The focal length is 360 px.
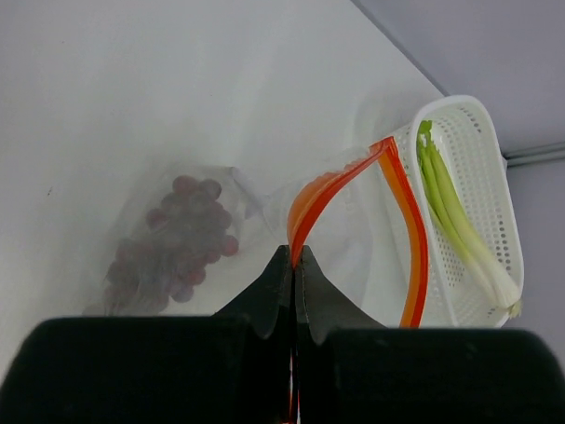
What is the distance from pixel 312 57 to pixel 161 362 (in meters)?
0.504

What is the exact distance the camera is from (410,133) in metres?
0.459

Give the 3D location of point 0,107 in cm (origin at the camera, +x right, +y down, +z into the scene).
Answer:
(-22.4, -8.3, 29.1)

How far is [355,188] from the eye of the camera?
1.669ft

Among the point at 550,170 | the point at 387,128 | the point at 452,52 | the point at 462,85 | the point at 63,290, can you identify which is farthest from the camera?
the point at 550,170

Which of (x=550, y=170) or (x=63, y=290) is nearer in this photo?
(x=63, y=290)

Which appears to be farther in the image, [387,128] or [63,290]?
[387,128]

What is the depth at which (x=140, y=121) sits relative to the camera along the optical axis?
351mm

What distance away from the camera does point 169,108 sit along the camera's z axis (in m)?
0.368

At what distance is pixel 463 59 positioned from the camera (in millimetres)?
605

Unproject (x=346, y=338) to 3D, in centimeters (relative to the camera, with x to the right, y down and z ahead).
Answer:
(0.6, 1.2, 3.3)

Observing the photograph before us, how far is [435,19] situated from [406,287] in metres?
0.418

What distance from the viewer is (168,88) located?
1.212 feet

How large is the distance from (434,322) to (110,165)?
46.2 cm

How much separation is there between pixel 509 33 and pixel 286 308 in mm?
634

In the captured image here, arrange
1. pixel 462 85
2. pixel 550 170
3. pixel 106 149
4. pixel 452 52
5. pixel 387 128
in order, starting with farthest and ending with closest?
pixel 550 170
pixel 462 85
pixel 452 52
pixel 387 128
pixel 106 149

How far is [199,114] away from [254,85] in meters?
0.083

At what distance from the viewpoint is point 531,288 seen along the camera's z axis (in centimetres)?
69.2

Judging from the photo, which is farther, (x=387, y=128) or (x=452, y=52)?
(x=452, y=52)

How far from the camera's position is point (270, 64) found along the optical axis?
1.452 ft

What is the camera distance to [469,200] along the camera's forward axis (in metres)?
0.639

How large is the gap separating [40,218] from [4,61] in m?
0.130

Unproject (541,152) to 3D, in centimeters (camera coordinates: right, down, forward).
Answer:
(55.8, -12.8, 76.0)
